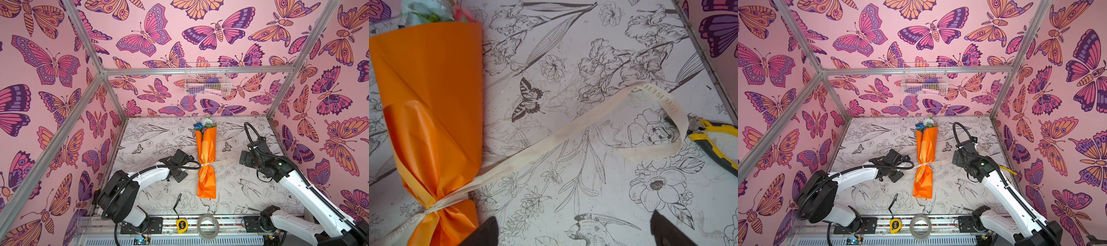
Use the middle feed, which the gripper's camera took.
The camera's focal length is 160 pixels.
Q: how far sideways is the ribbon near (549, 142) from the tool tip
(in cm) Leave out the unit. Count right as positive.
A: -4.6
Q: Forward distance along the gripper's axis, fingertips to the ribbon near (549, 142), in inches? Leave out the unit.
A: 7.9
